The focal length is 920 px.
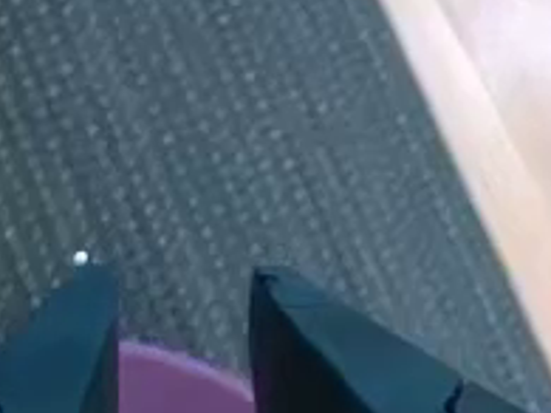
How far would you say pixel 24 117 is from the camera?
0.27 m

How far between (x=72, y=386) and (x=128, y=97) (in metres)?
0.22

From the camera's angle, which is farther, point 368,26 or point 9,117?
point 368,26

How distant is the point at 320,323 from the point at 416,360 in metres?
0.01

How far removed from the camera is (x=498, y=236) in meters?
0.34

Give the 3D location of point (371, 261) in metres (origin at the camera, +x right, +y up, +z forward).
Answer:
(0.030, -0.018, 0.315)

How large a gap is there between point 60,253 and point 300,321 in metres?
0.19

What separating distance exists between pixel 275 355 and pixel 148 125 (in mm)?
202

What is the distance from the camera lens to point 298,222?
1.004 feet

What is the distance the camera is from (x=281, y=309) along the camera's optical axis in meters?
0.09

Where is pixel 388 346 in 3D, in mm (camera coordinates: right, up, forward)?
(10, -13, 87)

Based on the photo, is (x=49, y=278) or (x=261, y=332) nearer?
(x=261, y=332)

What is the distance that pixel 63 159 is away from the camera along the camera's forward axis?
27.5cm

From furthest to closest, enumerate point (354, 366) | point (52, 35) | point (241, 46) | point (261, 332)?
point (241, 46) → point (52, 35) → point (261, 332) → point (354, 366)

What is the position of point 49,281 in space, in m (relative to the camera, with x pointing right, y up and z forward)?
(-0.067, -0.022, 0.266)

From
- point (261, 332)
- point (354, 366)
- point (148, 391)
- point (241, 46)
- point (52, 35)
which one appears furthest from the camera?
point (241, 46)

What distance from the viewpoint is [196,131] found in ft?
0.97

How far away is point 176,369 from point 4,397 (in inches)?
7.17

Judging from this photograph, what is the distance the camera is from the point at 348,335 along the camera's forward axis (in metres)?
0.09

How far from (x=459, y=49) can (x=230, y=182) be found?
0.354ft

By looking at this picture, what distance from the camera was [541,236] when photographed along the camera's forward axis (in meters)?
0.35

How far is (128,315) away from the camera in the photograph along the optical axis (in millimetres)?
275

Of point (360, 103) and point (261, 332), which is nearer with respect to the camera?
point (261, 332)
